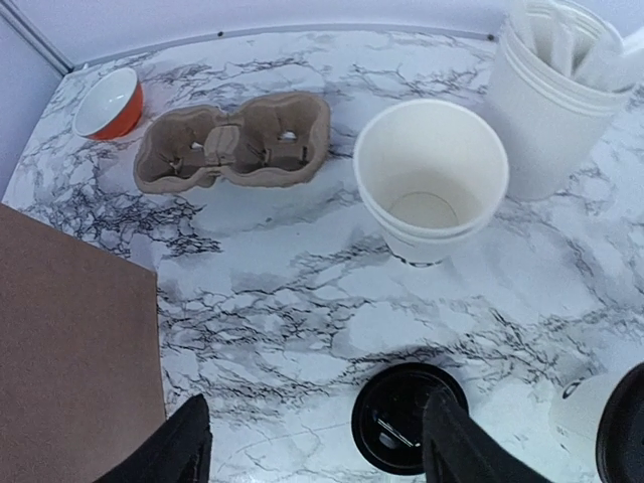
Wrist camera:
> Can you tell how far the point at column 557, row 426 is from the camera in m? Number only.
0.196
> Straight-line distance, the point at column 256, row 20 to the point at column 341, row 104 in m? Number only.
0.236
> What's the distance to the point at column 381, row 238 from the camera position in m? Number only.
0.303
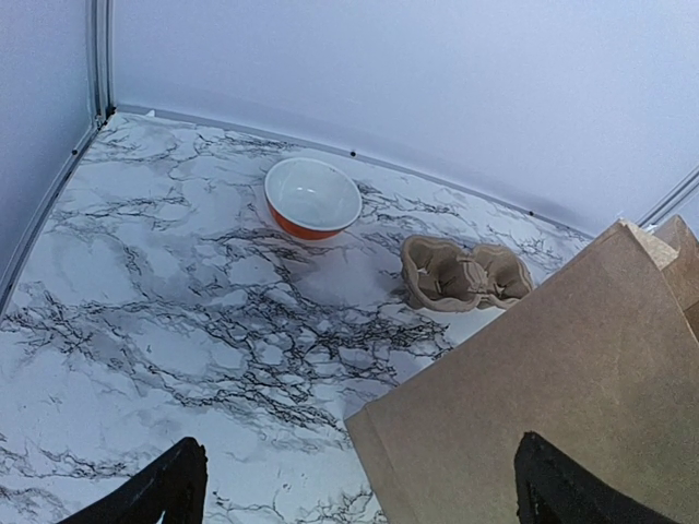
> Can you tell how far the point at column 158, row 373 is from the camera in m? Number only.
0.299
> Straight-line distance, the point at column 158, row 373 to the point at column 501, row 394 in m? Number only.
0.289
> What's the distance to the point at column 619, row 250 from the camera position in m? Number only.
0.110
